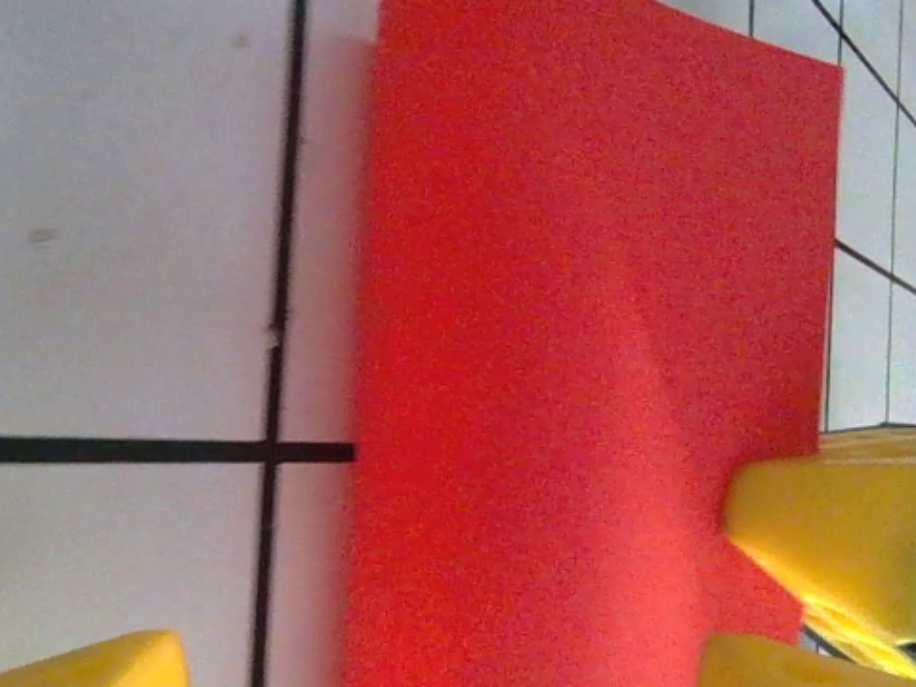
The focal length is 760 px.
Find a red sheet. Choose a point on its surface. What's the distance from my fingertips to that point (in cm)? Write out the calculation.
Where the fingertips would meet: at (441, 668), depth ~ 9.4 cm
Red sheet: at (605, 168), depth ~ 13.7 cm
Forward = object depth - fingertip depth = 13.7 - 9.4 = 4.3 cm
Right of the fingertips ~ 3.1 cm
Down from the fingertips ~ -7.5 cm
Distance = sqrt(forward**2 + right**2 + down**2) = sqrt(4.3**2 + 3.1**2 + (-7.5)**2) = 9.2 cm
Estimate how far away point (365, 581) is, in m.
0.145
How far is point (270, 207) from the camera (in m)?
0.137
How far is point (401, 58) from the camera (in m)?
0.140
